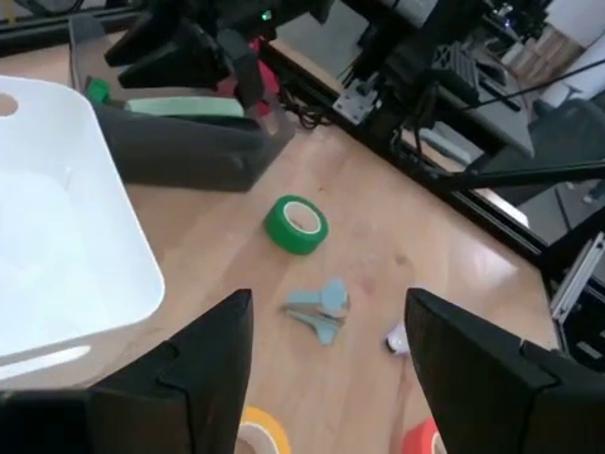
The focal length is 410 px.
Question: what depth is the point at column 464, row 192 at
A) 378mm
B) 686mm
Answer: B

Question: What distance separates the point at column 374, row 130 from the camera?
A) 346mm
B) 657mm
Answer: B

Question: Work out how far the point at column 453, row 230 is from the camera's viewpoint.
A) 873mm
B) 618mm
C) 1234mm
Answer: B

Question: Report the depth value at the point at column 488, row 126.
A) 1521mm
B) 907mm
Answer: B

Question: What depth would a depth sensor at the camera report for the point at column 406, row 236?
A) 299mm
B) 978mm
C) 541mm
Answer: C

